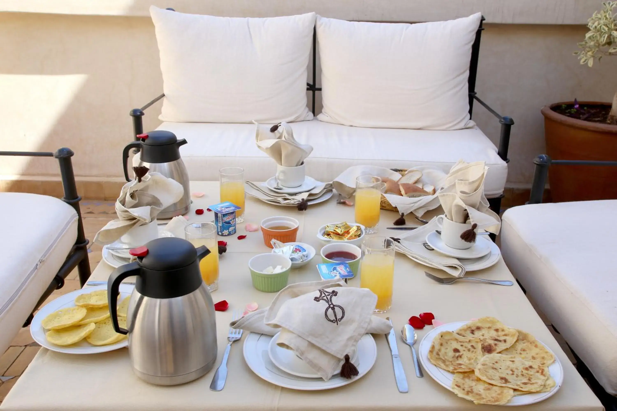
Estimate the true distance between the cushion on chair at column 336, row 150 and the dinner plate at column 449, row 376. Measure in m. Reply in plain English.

The segment joining the cushion on chair at column 336, row 150 and the dinner plate at column 449, row 376 has a length of 1.60m.

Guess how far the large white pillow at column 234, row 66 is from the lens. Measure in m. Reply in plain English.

The distance from the camera to the large white pillow at column 234, row 66 comes out to 3.28m.

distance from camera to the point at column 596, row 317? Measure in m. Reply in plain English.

The estimated depth of the point at column 596, row 317 from the camera is 1.82m.

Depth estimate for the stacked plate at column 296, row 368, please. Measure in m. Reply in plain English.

The photo places the stacked plate at column 296, row 368 at a depth of 1.50m.

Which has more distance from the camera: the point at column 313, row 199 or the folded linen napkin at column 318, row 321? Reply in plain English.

In this photo, of the folded linen napkin at column 318, row 321 and the point at column 313, row 199, the more distant one is the point at column 313, row 199.

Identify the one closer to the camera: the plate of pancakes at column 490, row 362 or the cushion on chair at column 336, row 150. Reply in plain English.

Looking at the plate of pancakes at column 490, row 362 and the cushion on chair at column 336, row 150, the camera sits closer to the plate of pancakes.

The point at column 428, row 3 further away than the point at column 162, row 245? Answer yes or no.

Yes

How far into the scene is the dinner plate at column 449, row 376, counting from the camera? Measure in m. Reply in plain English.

The z-distance from the camera to the dinner plate at column 449, row 376 is 1.50m.

